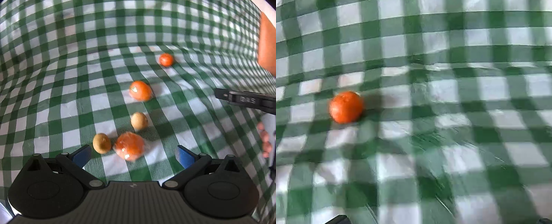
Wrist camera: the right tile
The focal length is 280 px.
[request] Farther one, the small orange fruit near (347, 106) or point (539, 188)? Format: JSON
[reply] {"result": "small orange fruit near (347, 106)"}
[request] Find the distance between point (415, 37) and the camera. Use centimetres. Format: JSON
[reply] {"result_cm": 39}
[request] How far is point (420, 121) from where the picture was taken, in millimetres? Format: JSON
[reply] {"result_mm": 290}
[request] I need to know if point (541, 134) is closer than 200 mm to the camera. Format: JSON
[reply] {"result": false}
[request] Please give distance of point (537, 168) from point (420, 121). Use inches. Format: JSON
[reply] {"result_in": 5}
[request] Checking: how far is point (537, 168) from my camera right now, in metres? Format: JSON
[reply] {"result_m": 0.22}
